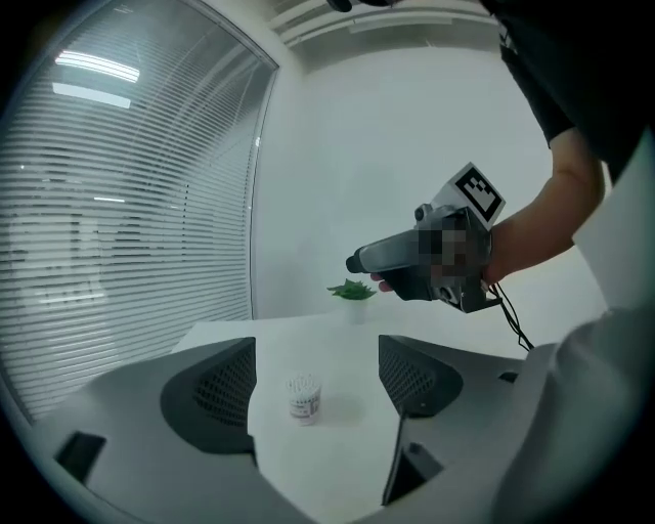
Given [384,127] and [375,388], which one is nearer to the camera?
[375,388]

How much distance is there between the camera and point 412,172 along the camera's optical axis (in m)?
0.64

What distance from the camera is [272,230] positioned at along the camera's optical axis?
77.9 centimetres

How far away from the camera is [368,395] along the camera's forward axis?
0.23 meters

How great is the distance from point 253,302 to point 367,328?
1.953 feet

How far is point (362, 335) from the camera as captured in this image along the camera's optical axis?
1.497 ft

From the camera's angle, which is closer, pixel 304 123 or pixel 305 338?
pixel 305 338

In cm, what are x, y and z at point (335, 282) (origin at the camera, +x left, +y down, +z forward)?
(-3.8, 10.6, 75.2)

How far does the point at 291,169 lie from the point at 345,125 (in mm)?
416

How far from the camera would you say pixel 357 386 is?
255 mm

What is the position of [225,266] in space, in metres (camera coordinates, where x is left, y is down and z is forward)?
(0.457, 0.023, 0.622)

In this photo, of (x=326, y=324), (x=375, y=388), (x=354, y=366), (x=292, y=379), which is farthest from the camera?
(x=326, y=324)

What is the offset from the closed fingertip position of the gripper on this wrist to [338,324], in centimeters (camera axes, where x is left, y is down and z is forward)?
(-3.1, 17.3, 41.5)

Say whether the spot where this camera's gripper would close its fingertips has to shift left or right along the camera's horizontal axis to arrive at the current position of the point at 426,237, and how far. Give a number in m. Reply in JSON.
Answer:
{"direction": "right", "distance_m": 0.084}

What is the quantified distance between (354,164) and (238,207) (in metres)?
0.62

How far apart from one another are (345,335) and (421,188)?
0.72m

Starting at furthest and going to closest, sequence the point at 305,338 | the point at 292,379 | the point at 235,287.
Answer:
the point at 235,287
the point at 305,338
the point at 292,379

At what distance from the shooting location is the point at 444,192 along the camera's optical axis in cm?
14.2

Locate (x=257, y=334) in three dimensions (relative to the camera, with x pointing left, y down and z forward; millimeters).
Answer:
(216, 225, 428)

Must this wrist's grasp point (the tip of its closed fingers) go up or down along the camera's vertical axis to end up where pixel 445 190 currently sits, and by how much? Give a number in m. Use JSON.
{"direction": "up", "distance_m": 0.133}

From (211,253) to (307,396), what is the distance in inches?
25.33

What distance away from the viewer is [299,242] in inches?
30.25

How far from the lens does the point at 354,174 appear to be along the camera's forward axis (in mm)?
731

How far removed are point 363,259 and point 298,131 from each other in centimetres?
97.4

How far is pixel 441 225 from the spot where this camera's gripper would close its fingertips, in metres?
0.14

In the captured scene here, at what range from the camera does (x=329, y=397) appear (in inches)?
8.99

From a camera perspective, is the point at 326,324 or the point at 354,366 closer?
the point at 354,366
